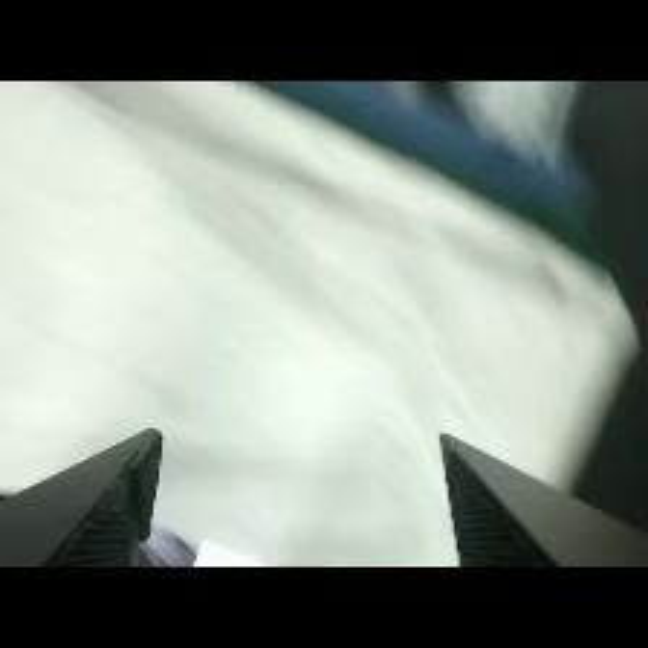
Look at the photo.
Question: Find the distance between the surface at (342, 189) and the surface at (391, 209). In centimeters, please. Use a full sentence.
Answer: The actual distance between the surface at (342, 189) and the surface at (391, 209) is close to 3.0 cm.

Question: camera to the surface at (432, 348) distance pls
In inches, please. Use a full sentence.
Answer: The camera is separated from the surface at (432, 348) by 15.3 in.

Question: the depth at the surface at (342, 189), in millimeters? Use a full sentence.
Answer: Measured from the camera, the surface at (342, 189) is 371 mm away.

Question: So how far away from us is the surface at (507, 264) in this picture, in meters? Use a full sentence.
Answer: The depth of the surface at (507, 264) is 0.375 m.

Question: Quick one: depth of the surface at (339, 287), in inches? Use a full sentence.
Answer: The surface at (339, 287) appears at a camera distance of 15.1 in.

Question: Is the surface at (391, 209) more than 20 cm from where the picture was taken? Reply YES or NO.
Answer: YES

